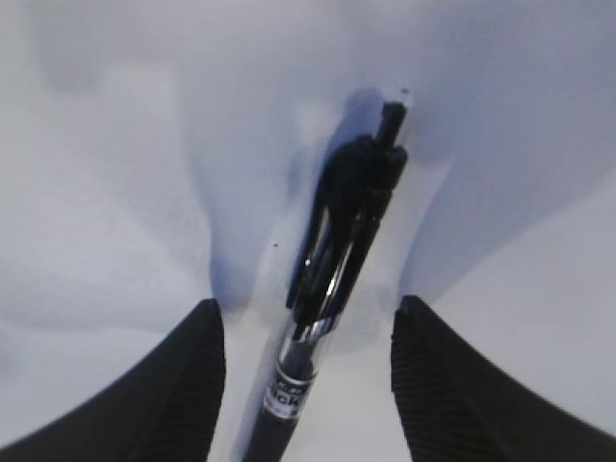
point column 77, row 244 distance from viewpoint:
5 inches.
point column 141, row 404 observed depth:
3 inches.
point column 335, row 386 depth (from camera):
6 inches.
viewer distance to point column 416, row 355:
4 inches.
